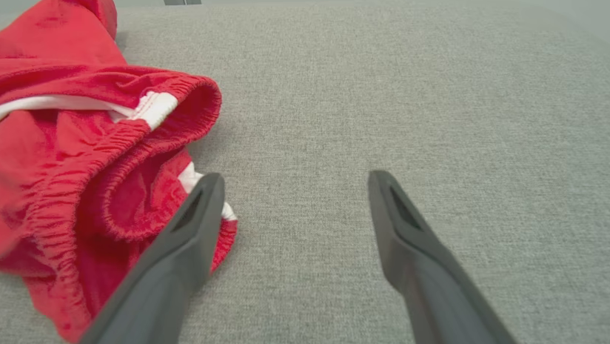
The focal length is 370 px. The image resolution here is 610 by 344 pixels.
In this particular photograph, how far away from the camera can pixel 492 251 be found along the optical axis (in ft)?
0.597

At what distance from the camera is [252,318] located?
0.530ft

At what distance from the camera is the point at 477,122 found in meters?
0.244

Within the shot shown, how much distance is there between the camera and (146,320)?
64 mm

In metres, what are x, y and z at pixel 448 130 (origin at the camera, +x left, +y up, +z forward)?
(-0.092, 0.027, 0.238)

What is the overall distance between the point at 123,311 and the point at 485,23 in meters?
0.392

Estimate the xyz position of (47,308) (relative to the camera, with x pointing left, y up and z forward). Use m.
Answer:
(0.110, -0.059, 0.151)

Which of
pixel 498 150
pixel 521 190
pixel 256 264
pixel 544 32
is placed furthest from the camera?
pixel 544 32

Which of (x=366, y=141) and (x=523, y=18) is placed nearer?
(x=366, y=141)

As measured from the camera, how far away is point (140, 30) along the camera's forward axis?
1.113 ft

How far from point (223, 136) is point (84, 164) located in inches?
3.82

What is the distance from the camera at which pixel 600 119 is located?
25.0 centimetres

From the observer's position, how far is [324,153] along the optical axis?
22.2cm

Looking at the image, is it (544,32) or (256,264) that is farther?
(544,32)

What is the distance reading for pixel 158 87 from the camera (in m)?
0.187

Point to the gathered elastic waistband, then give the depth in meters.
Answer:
(126, 141), 0.157 meters

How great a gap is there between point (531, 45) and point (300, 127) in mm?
233

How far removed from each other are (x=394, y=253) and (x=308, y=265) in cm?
9.4
